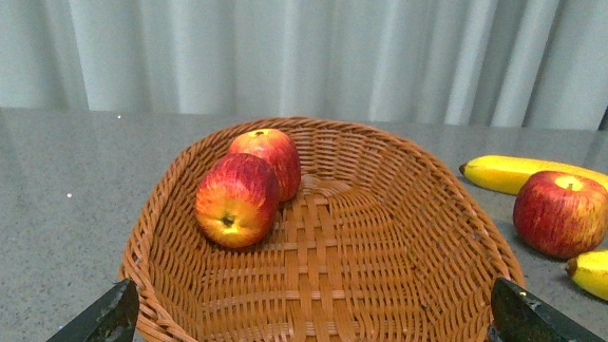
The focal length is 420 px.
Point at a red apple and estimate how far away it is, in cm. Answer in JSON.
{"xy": [559, 216], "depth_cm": 32.9}
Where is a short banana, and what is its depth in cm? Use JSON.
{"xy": [496, 172], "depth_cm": 43.9}
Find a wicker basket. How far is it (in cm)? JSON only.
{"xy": [339, 327], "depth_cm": 26.3}
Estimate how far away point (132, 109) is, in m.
0.682
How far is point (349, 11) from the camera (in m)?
0.599
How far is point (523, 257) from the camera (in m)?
0.355
